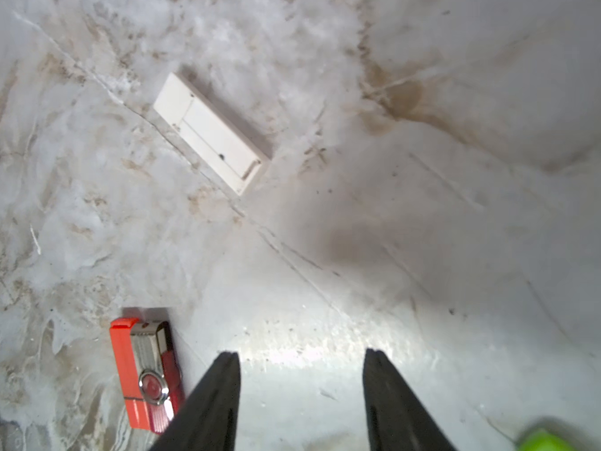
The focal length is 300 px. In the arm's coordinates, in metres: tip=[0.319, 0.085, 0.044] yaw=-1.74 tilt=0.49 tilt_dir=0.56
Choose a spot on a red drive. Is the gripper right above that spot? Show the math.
Red drive: at (150, 376)
Spot straight below the gripper: (331, 317)
Gap right in the picture ≈ -0.089 m
Gap up in the picture ≈ -0.039 m
Picture right, in the arm's axes = (cos(yaw), sin(yaw)) = (cos(-1.74), sin(-1.74)) = (-0.168, -0.986)
Picture up, in the arm's axes = (-sin(yaw), cos(yaw)) = (0.986, -0.168)
Move = gap right × picture right + gap up × picture up = -0.089 × (-0.168, -0.986) + (-0.039) × (0.986, -0.168) = (-0.024, 0.094) m
Goal = tip + move = (0.319, 0.085) + (-0.024, 0.094) = (0.295, 0.179) m
Length of the move = √((-0.024)² + 0.094²) = 0.097 m
Lined up (within 0.02 m)? 0.097 ≥ 0.02, so no
